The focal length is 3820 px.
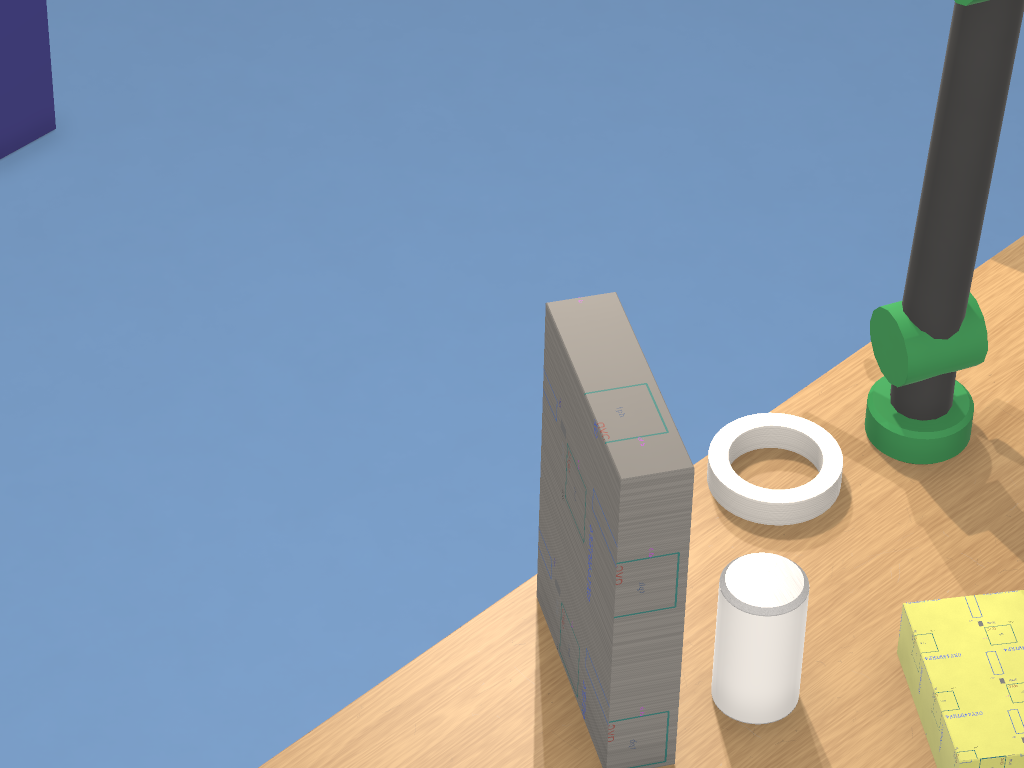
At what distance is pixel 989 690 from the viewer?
2.81 metres

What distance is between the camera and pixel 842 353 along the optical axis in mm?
4554

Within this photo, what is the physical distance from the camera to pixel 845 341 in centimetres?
457.0

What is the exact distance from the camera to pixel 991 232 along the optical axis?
473.3 cm

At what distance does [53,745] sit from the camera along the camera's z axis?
4.05 meters

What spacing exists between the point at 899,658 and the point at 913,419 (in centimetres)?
24.2

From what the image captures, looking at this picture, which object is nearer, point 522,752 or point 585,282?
point 522,752

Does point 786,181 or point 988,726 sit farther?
point 786,181

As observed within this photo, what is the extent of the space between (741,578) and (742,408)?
1.69 metres

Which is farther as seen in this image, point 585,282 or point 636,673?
point 585,282

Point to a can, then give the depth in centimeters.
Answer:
(759, 638), 278.9 centimeters

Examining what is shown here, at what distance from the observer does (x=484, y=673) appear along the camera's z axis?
288.9cm

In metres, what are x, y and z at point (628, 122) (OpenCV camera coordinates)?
(0.149, -0.335, 4.890)

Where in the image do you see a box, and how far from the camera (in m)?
(613,531), 2.661 m

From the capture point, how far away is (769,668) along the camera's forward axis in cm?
281.0

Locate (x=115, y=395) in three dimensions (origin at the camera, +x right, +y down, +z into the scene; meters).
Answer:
(-0.465, 0.013, 4.473)

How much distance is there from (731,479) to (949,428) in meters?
0.18

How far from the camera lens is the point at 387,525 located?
4314 mm

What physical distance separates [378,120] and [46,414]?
68.5 cm
